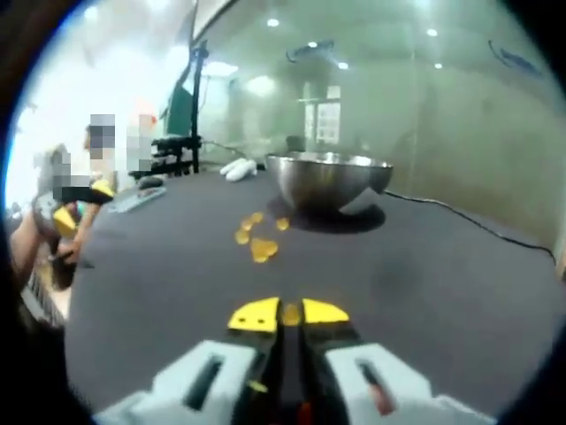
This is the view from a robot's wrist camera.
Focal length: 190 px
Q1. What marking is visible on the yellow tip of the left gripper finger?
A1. Small dark dots

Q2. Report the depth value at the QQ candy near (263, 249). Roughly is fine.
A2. about 7 inches

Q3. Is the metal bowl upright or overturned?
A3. The metal bowl is upright.

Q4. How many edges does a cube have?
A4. A cube has twelve edges.

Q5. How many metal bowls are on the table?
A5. One metal bowl

